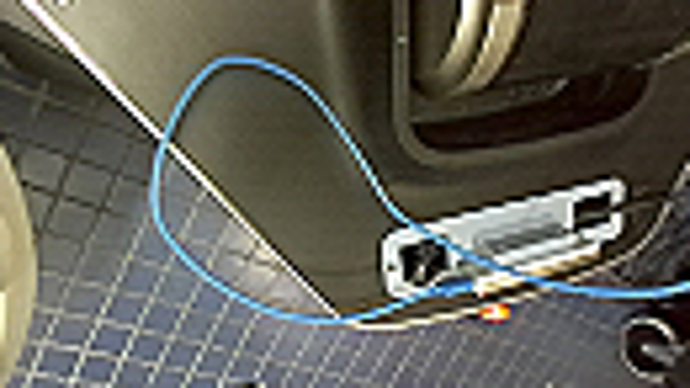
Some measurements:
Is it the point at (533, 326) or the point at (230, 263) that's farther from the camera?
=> The point at (533, 326).
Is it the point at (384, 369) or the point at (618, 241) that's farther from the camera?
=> The point at (384, 369).
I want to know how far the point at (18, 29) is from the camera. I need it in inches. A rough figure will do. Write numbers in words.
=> Ten inches.
